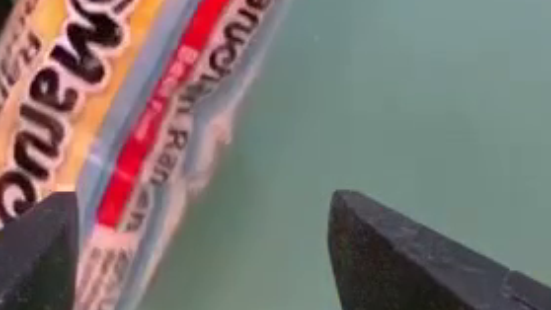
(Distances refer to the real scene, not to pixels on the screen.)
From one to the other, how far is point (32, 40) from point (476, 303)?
11.7cm

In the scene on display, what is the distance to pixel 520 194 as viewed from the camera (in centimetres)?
17.0

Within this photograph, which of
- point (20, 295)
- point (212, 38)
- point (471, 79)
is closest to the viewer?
point (20, 295)

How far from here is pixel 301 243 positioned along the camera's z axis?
0.188 metres

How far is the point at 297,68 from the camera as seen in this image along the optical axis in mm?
187

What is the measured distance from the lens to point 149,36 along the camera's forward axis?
13.5cm

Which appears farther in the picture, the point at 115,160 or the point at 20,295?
the point at 115,160

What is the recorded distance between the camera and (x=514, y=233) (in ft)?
0.560

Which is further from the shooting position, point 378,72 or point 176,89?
point 378,72

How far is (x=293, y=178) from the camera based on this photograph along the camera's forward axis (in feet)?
0.618

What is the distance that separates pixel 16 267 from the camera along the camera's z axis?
0.240 feet

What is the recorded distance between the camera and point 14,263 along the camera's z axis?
0.074 metres

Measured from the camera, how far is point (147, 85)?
0.138m

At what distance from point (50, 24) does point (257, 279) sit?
0.095 metres

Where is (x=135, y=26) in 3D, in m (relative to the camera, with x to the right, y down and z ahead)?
(-0.031, -0.028, 0.136)

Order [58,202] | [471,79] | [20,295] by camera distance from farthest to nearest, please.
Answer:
[471,79] > [58,202] > [20,295]

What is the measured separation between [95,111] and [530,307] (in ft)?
0.323

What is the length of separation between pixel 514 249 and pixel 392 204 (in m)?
0.030

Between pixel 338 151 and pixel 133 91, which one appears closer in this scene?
pixel 133 91

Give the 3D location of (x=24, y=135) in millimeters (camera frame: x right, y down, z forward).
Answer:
(-61, -5, 148)

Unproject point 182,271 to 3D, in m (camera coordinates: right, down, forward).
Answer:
(-0.029, 0.036, 0.200)

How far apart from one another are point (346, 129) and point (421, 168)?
0.072ft
